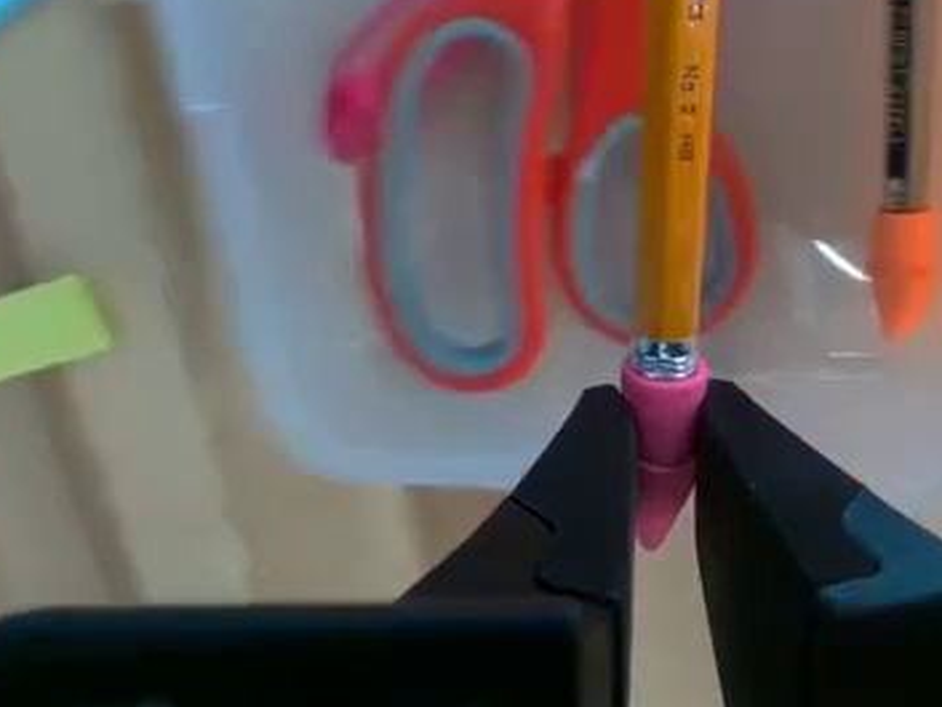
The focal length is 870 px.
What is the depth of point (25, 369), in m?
0.222
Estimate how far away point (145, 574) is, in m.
0.239
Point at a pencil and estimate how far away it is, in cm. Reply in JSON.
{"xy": [655, 377], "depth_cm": 9.5}
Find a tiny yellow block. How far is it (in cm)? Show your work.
Pixel: (33, 329)
Opposite edges: (15, 294), (39, 370)
Apparent size = sqrt((39 - 15)**2 + (370 - 294)**2) = 80 px
True size ~ 2.1 cm
Distance = focal length * true size / apparent size = 870 * 2.1 / 80 = 22.8 cm
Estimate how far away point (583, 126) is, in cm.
15.0
